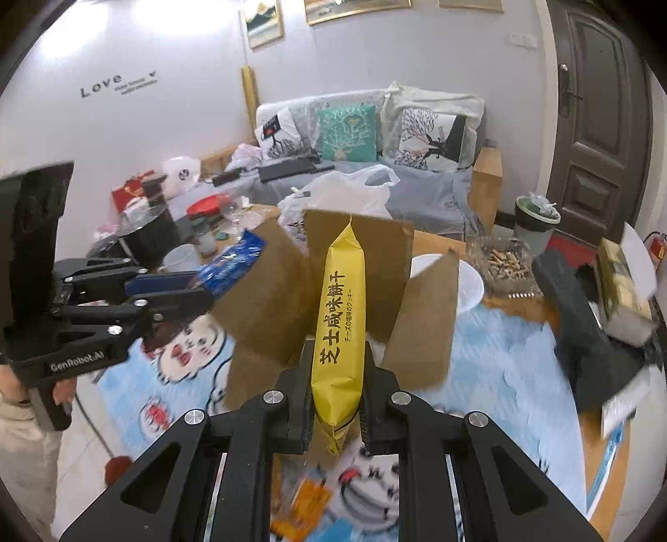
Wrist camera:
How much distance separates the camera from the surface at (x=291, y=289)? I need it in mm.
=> 320 mm.
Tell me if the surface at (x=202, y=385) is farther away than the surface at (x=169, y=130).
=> No.
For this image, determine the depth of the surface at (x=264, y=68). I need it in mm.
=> 1588 mm.
